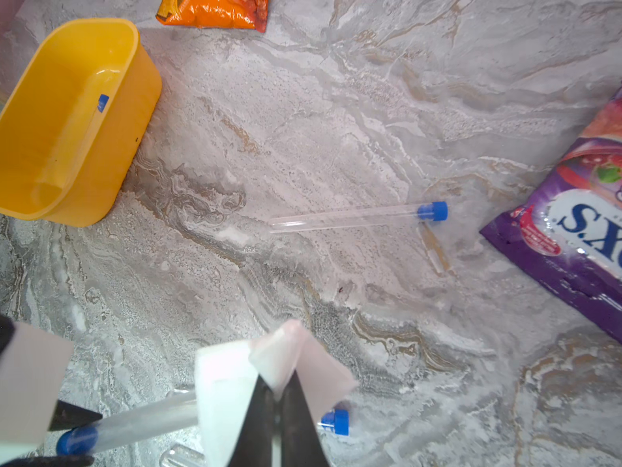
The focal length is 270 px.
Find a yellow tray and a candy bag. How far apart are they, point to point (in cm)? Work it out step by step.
Yellow tray: pixel (53, 162), depth: about 36.9 cm
Candy bag: pixel (187, 15), depth: about 35.2 cm
Offset across the image: about 26.1 cm
Depth offset = 36.9 - 35.2 = 1.7 cm
Straight-line distance = sqrt(offset across the image^2 + depth offset^2) = sqrt(26.1^2 + 1.7^2) = 26.2 cm
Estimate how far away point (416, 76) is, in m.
0.28
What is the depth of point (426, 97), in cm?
27.0
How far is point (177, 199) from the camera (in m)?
0.31
